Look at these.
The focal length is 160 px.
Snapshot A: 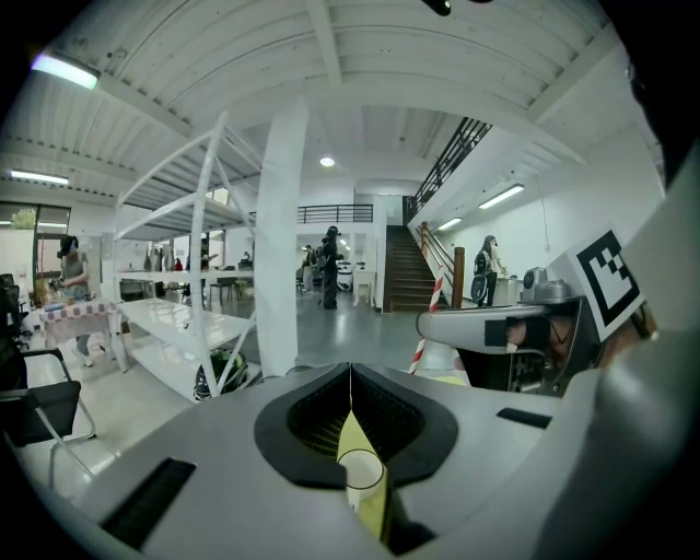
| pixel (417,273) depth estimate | 3914 millimeters |
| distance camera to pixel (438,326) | 127 millimeters |
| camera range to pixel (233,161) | 939 millimeters |
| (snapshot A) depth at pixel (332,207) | 6463 millimeters |
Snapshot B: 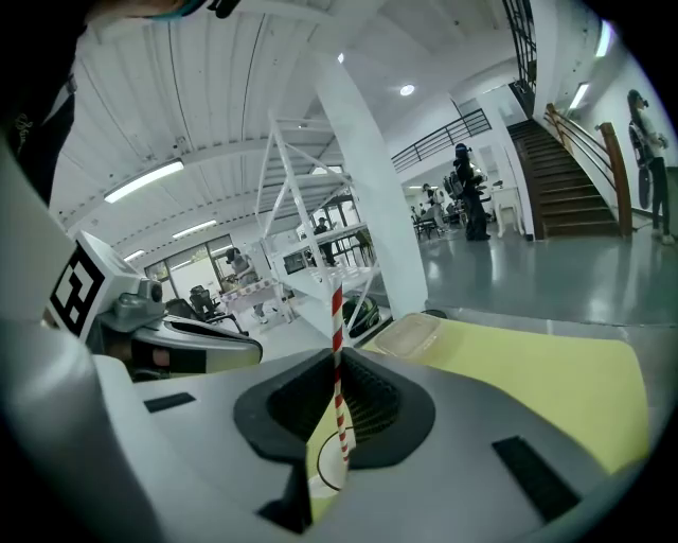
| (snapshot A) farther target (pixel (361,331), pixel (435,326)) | pixel (361,331) |
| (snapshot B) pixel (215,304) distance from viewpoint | 3891 millimeters |
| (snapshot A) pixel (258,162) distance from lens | 1038 millimeters |
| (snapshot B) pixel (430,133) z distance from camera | 4142 millimeters |
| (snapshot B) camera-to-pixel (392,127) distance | 5074 millimeters |
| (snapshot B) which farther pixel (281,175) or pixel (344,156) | pixel (281,175) |
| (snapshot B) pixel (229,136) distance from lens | 1586 millimeters |
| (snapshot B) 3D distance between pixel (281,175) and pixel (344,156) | 880 millimeters |
